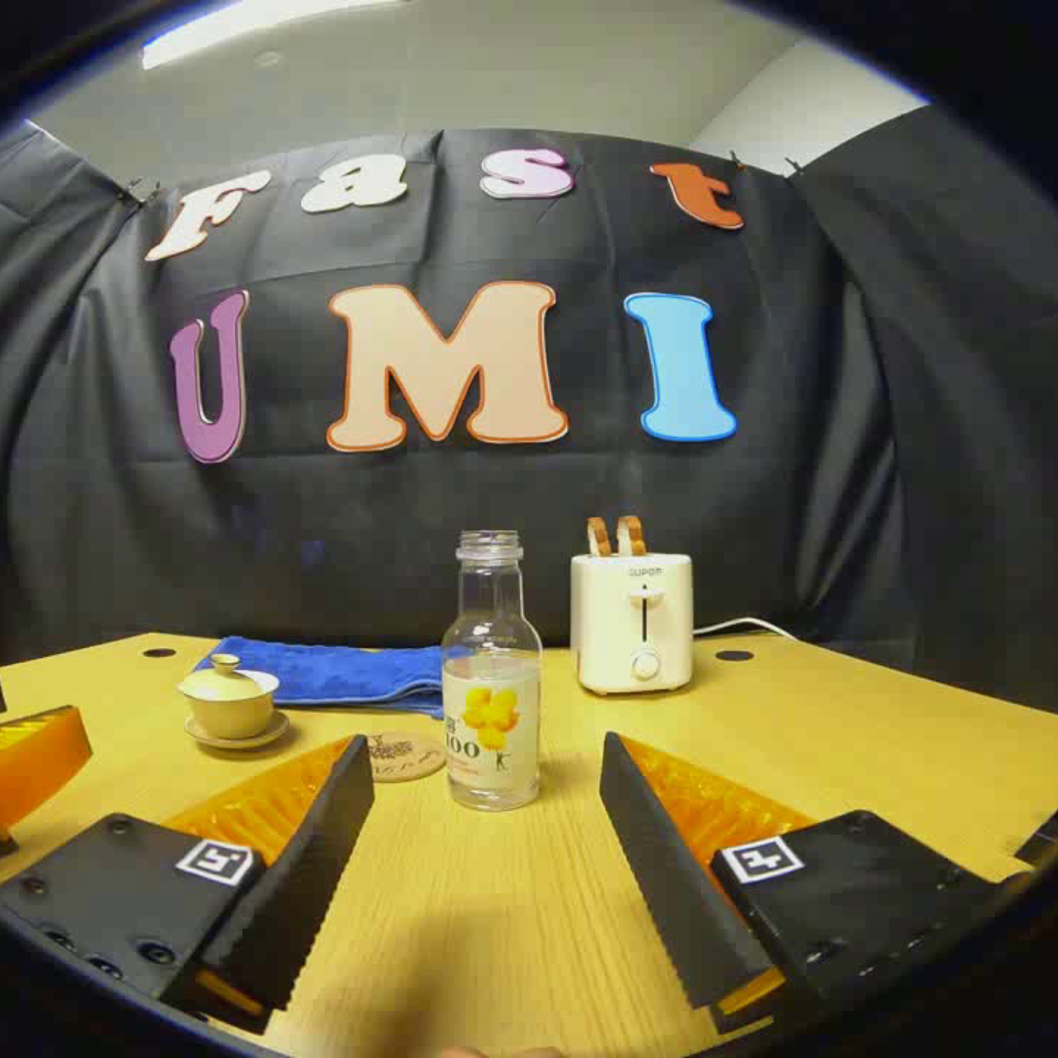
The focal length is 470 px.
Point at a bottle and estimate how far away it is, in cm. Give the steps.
Position in the image: (492, 644)
Edge pixels: (443, 670), (540, 670)
Size in the image = 540 − 443 = 97 px
Actual size ≈ 5.6 cm
Depth = focal length × actual size / size in the image = 470 × 5.6 / 97 = 27.1 cm
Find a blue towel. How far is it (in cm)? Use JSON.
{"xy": [329, 673], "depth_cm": 48.1}
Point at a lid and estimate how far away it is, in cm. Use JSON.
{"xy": [218, 685], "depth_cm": 32.3}
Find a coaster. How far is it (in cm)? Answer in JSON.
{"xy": [407, 754], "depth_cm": 34.1}
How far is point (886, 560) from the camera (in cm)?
62.9
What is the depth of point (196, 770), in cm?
27.1
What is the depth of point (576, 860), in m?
0.196
